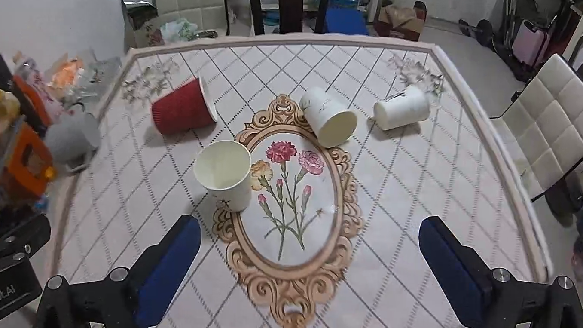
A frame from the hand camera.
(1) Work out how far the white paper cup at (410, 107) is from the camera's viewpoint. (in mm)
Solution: About 442 mm.
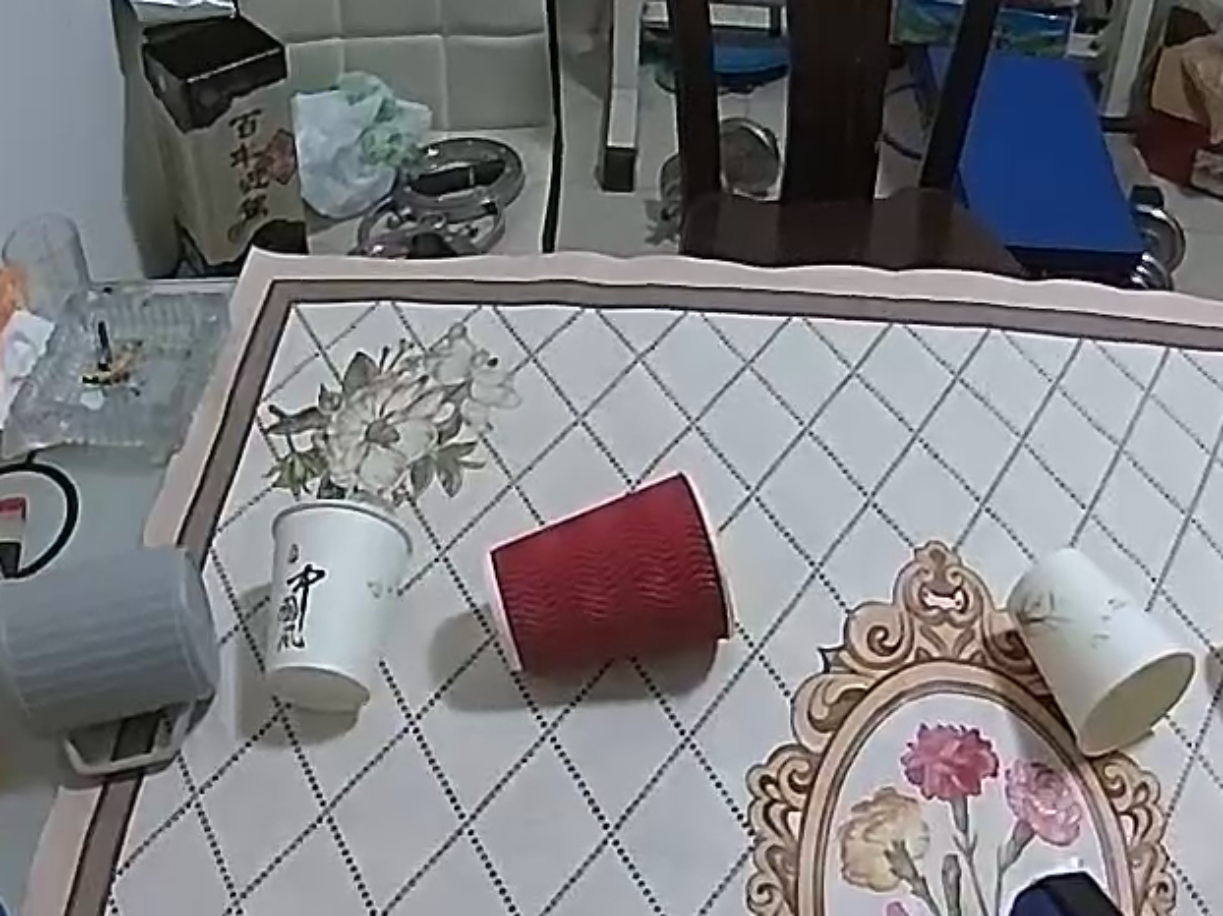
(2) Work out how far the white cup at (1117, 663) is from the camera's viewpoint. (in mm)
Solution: About 514 mm.
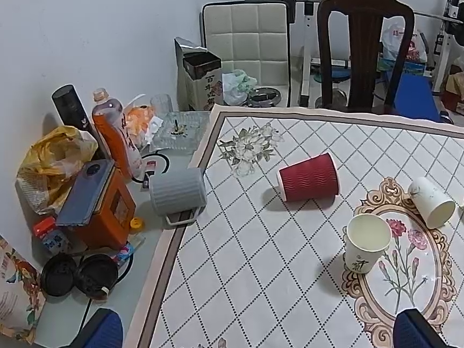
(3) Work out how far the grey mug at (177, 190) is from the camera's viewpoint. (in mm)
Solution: About 605 mm.
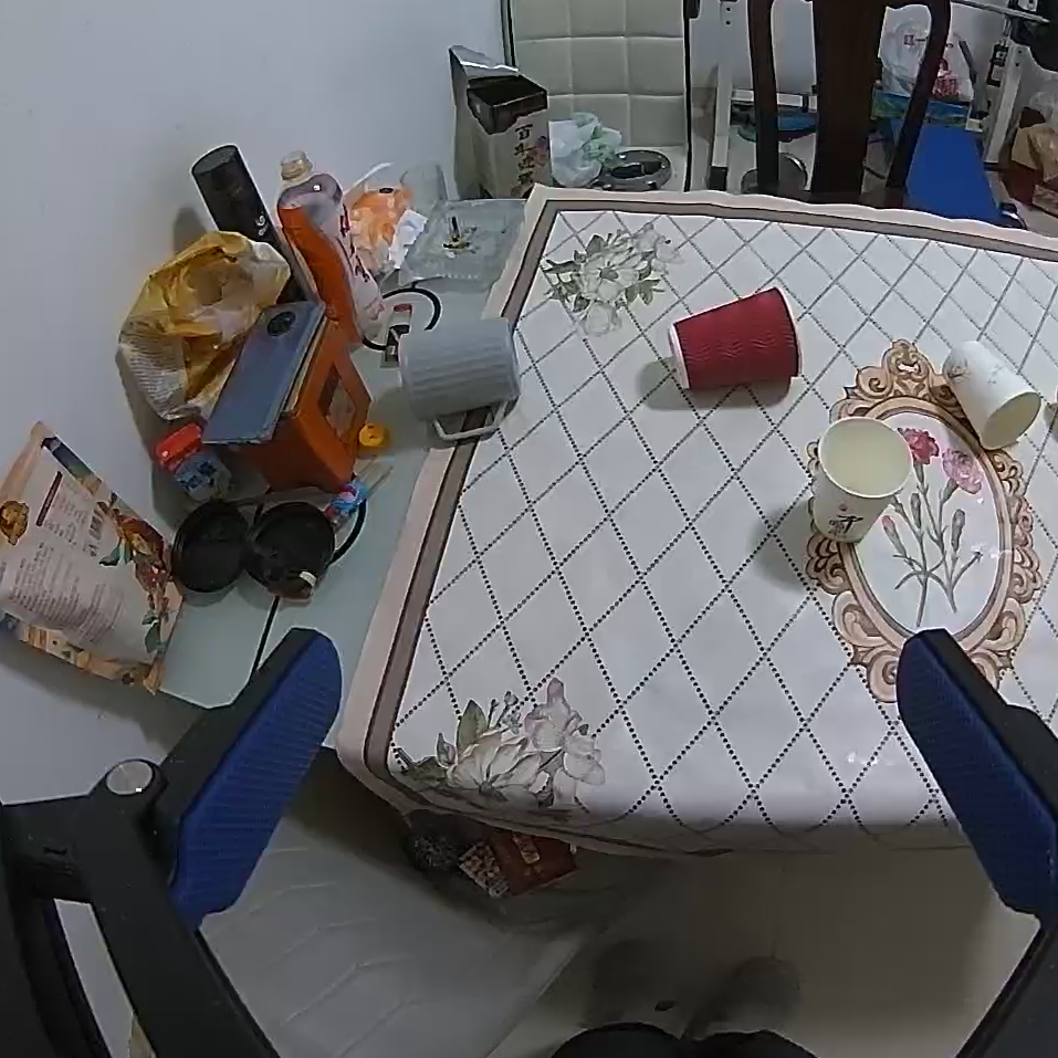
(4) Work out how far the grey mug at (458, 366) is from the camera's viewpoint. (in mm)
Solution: About 588 mm.
